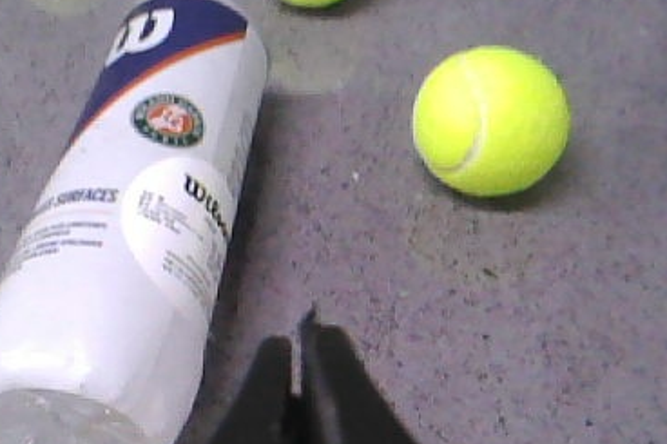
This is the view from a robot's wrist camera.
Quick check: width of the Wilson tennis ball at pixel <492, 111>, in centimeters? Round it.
Probably around 7 cm.

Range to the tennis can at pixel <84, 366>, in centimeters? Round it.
I'd say 26 cm.

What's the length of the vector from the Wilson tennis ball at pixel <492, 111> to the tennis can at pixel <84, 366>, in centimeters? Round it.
Just about 20 cm.

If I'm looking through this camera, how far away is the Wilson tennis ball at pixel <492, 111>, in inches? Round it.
That's 14 in.

